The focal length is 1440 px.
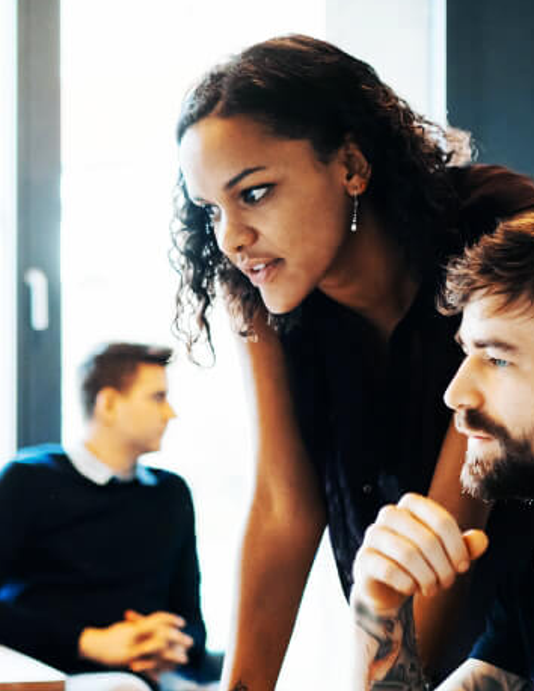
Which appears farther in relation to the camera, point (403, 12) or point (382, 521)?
point (403, 12)

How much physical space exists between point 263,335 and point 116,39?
1.98m

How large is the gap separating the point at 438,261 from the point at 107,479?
1.73m

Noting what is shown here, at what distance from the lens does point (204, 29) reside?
142 inches

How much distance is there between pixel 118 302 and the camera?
350 cm

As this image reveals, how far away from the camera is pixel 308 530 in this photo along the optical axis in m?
1.68

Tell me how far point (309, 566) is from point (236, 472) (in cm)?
193

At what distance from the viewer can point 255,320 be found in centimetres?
173

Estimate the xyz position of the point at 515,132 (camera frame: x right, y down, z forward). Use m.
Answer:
(0.62, -0.53, 3.57)

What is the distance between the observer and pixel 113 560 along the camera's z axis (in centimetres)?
322

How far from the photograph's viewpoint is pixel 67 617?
10.3ft

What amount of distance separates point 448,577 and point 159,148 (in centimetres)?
250

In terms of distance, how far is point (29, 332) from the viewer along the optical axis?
11.1 feet

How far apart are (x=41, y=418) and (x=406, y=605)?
7.35 feet

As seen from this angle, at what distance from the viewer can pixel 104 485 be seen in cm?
325

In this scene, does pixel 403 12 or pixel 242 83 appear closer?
pixel 242 83

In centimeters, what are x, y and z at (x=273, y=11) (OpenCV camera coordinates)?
(2, -83, 365)

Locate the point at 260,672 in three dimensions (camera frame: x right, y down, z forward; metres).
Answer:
(-0.01, 0.35, 1.52)

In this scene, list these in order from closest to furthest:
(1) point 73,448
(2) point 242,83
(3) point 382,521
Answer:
(3) point 382,521 → (2) point 242,83 → (1) point 73,448

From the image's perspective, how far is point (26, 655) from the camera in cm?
297

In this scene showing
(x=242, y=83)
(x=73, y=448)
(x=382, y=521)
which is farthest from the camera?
(x=73, y=448)

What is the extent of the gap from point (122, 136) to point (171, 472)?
0.81 metres

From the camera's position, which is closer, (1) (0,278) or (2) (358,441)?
(2) (358,441)
